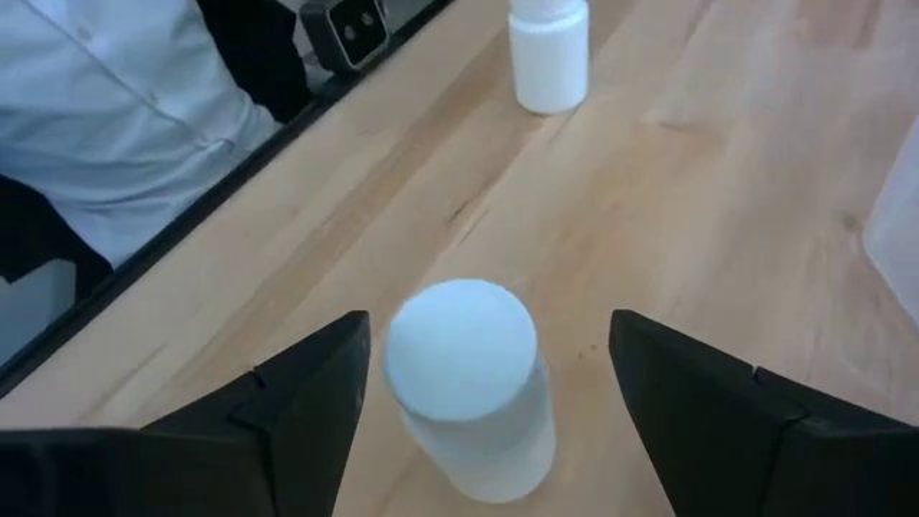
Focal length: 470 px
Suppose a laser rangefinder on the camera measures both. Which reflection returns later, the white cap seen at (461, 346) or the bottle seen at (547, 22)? The bottle.
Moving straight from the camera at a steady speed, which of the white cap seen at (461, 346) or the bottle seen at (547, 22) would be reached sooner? The white cap.
